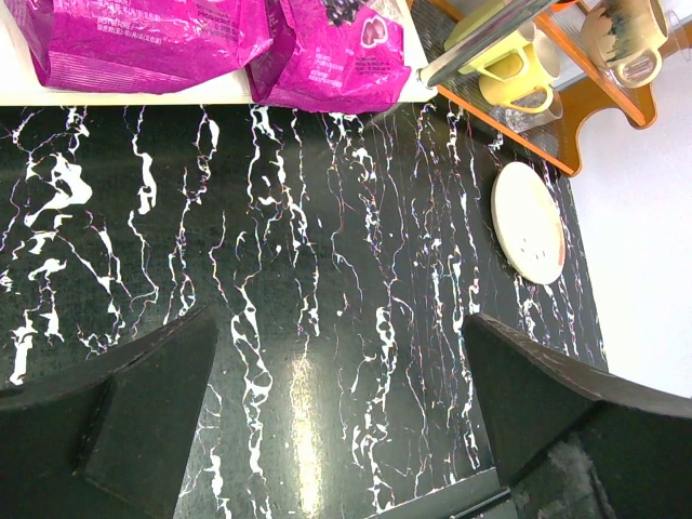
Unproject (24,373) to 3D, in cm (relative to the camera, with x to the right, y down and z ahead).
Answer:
(-20.5, 7.0, 26.5)

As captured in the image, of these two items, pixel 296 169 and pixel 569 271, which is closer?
pixel 296 169

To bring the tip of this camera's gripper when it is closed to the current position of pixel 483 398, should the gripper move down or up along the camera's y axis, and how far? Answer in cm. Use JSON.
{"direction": "down", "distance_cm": 2.2}

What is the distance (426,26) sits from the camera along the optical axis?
0.633 meters

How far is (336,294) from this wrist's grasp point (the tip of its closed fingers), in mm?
283

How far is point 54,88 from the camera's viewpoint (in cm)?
23.1

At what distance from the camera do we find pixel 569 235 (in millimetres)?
808

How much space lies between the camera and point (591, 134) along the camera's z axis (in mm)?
874

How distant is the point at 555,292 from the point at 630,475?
730 millimetres

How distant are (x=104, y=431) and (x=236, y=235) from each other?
1.010 feet

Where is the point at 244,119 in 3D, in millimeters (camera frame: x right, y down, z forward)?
(-100, -140, 408)

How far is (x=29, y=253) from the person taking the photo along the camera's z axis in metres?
0.280

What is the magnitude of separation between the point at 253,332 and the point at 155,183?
0.148 m

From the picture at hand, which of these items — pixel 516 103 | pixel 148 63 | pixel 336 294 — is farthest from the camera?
pixel 516 103

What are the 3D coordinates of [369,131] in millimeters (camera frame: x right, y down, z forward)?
(27, -162, 517)

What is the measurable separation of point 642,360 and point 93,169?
912 millimetres

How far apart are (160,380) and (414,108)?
1.830 ft

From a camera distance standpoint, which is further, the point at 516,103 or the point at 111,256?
the point at 516,103

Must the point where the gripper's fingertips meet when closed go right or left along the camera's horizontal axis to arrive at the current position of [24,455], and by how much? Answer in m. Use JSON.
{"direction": "left", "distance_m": 0.044}

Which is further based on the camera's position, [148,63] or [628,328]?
[628,328]

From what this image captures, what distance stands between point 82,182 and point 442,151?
0.457 meters

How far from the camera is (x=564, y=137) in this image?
847 mm

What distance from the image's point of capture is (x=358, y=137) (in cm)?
50.2

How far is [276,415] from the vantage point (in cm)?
36.3

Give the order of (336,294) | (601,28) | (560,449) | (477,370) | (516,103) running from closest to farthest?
(560,449) → (477,370) → (336,294) → (601,28) → (516,103)

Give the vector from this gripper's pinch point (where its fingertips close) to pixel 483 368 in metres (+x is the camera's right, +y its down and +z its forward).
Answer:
(0.043, 0.013, -0.021)

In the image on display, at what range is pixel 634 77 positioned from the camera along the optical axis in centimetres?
59.1
